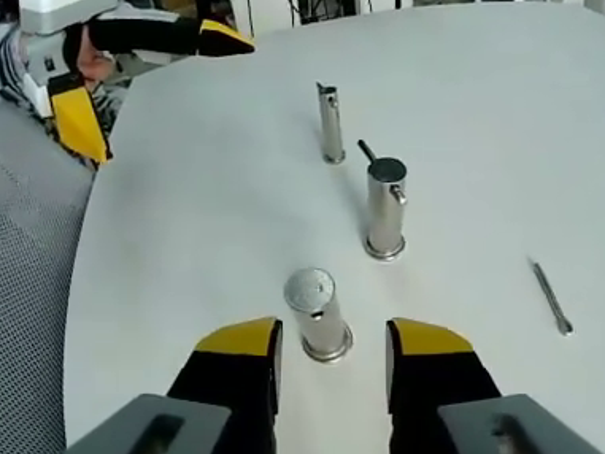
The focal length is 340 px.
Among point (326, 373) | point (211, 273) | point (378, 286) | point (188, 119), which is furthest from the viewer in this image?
point (188, 119)

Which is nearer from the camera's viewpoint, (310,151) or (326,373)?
(326,373)

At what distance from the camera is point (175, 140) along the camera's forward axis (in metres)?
0.33

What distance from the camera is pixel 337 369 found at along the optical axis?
0.543ft

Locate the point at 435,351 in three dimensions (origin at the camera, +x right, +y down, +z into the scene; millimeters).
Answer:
(37, 37, 86)

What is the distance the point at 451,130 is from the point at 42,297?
1.271 feet

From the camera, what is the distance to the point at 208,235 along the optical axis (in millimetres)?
237

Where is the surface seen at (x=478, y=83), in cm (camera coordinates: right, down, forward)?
(20.3, -15.8, 32.1)

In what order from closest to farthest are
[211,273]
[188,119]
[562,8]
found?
[211,273]
[188,119]
[562,8]

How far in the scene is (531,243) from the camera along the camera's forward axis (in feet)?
0.61

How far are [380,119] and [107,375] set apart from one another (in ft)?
1.00

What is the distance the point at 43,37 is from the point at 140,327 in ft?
0.65

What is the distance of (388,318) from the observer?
0.18 m

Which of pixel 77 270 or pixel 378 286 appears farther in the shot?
pixel 77 270

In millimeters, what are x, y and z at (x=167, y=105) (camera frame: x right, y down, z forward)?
(-177, -151, 389)

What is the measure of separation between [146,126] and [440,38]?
1.420 ft

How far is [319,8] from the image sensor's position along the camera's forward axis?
2402mm

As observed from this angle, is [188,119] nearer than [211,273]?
No

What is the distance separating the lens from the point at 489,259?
7.40 inches

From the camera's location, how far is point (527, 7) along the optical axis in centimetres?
52.7

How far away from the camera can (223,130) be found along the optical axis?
0.33 meters

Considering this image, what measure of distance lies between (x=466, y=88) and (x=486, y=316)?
26.5cm

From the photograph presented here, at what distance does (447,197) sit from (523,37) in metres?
0.43
